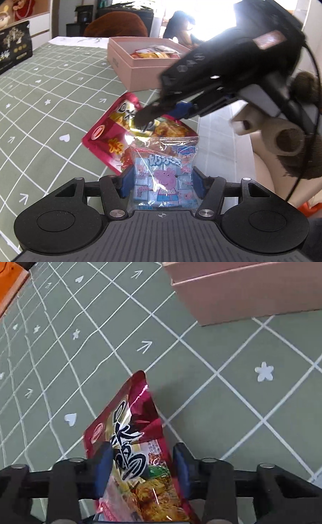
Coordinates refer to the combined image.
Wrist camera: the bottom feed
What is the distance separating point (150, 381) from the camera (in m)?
0.21

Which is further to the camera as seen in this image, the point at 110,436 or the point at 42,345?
the point at 42,345

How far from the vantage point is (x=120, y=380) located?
22.6 cm

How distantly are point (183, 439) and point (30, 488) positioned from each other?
0.11 metres

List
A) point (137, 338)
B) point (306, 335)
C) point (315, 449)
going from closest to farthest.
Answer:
point (315, 449), point (306, 335), point (137, 338)

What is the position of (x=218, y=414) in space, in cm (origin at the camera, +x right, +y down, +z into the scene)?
(3.8, 1.4, 17.1)

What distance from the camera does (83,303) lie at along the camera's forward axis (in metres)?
0.31

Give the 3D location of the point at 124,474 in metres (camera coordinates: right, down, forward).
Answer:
(-0.019, 0.044, 0.136)

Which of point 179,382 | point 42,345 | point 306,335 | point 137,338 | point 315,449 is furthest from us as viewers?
point 42,345

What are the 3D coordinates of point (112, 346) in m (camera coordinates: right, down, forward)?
(-0.047, -0.046, 0.251)

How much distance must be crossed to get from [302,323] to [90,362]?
19.6cm

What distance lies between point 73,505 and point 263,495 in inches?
2.24

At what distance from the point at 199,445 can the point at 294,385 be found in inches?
2.84

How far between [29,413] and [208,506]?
27.5cm

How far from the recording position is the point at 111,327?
0.26 m

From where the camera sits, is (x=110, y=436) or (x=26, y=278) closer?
(x=110, y=436)

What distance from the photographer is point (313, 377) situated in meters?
0.15

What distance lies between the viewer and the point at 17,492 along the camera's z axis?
0.07 metres

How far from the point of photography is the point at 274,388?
15.7 centimetres

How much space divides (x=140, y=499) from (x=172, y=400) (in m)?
0.08

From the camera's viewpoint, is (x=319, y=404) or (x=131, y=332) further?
(x=131, y=332)

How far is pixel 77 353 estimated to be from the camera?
278 millimetres

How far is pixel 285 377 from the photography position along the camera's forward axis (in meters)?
0.16
